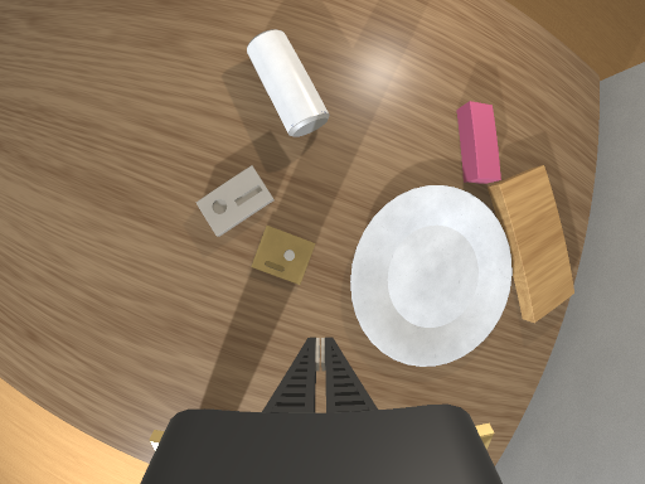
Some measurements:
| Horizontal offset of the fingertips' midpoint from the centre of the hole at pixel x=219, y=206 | 4.9 in |
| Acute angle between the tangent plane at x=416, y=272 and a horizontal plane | 0 degrees |
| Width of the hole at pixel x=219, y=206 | 0.7 in |
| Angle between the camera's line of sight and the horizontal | 83 degrees |
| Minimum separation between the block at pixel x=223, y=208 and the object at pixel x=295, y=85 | 2.2 in |
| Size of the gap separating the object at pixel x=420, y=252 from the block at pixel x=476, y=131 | 0.6 in |
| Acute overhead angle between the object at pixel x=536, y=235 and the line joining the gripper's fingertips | 70 degrees |
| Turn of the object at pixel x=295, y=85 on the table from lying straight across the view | 64 degrees |
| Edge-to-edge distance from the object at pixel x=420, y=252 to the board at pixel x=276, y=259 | 1.9 in |
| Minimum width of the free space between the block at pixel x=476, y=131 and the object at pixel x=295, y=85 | 7.4 in |
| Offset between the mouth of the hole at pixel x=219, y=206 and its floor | 0.2 in |
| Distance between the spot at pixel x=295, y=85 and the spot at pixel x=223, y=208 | 6.4 in |
